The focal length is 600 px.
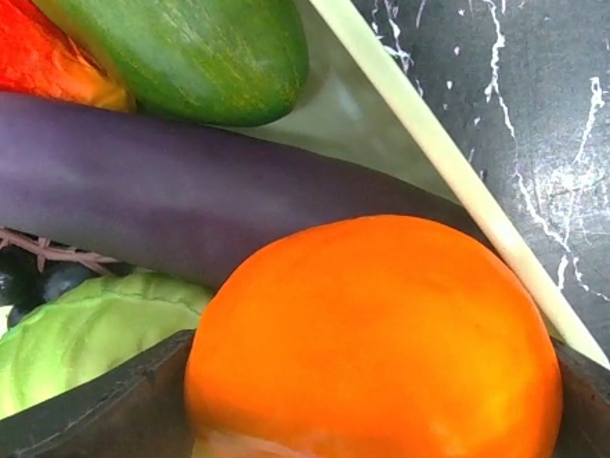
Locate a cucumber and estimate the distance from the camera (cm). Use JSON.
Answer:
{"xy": [174, 14], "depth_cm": 14.9}

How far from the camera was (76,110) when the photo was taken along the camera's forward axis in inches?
6.26

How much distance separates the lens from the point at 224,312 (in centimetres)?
11.4

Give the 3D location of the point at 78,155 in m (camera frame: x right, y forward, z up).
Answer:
(-0.053, 0.151, 0.017)

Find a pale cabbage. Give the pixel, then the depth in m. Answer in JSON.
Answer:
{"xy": [78, 339], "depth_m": 0.153}

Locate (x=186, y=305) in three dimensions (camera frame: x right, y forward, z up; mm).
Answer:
(-32, 166, -21)

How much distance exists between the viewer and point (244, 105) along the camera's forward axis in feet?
0.533

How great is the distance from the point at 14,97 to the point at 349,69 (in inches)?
3.67

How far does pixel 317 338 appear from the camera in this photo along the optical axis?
0.101 m

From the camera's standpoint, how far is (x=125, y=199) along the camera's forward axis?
15.2cm

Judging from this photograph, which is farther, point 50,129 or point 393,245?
point 50,129

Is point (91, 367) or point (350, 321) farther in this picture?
point (91, 367)

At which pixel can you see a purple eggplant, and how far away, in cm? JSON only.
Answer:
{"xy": [105, 180], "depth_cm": 15.1}

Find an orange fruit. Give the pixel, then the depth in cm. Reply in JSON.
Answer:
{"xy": [375, 360], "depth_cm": 9.7}

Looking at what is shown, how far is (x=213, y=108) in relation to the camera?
162 mm

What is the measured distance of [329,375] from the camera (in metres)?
0.098

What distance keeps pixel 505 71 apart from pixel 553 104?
19 millimetres

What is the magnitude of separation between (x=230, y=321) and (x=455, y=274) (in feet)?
0.138

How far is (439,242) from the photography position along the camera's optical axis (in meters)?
0.111

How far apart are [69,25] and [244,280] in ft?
0.288

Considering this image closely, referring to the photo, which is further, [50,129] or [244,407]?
[50,129]
